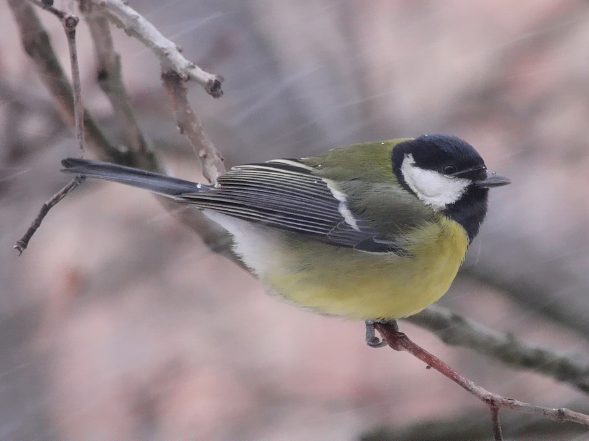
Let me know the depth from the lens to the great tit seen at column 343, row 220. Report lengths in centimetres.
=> Approximately 26.4 cm
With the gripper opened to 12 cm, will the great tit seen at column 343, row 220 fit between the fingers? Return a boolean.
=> True
